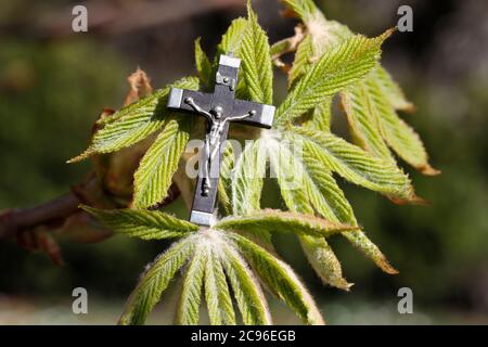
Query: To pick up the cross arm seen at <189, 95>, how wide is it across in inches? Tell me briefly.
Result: Edge to edge, the cross arm seen at <189, 95> spans 0.2 in.
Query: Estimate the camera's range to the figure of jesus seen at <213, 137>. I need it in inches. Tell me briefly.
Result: The z-distance from the camera to the figure of jesus seen at <213, 137> is 12.9 in.
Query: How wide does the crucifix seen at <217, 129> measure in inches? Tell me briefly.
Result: In reality, the crucifix seen at <217, 129> is 1.2 in wide.
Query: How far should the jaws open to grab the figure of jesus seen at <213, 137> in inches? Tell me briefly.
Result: Edge to edge, the figure of jesus seen at <213, 137> spans 0.6 in.
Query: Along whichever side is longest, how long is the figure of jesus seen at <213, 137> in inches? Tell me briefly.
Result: Physically, the figure of jesus seen at <213, 137> is about 1.0 in in length.
